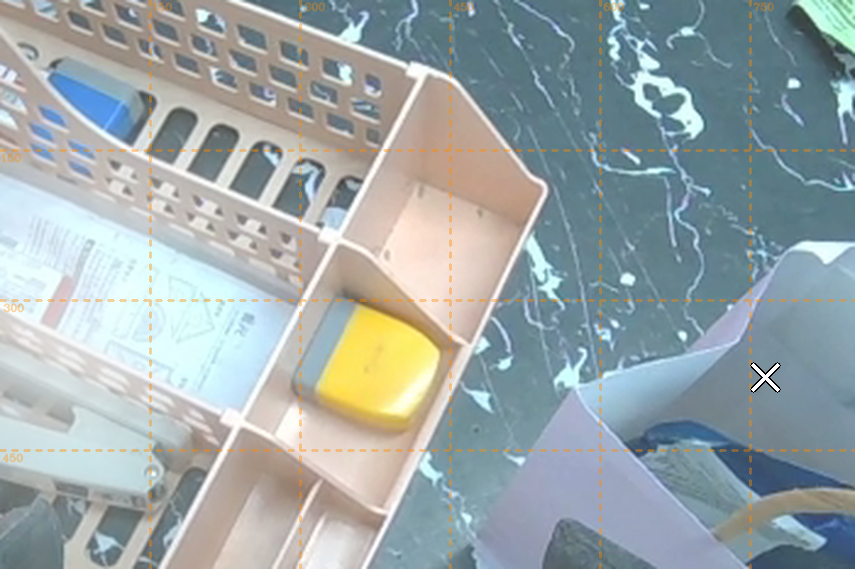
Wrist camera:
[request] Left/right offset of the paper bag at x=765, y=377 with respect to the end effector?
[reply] 5.3 inches to the right
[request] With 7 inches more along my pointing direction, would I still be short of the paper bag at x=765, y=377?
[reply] no
